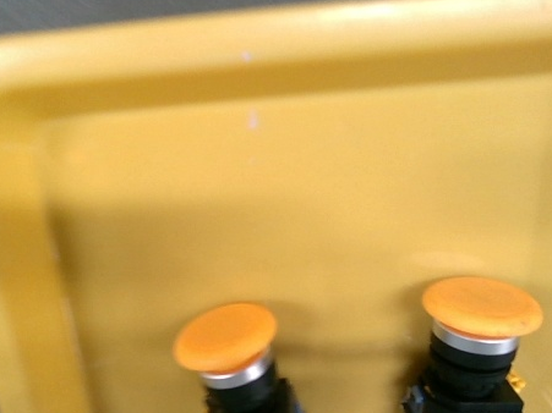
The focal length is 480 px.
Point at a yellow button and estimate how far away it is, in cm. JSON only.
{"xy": [233, 334], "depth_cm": 17.7}
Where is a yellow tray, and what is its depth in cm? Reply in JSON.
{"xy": [315, 161], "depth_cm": 17.6}
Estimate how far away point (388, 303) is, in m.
0.194
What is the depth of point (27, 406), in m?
0.188
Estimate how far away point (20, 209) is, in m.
0.176
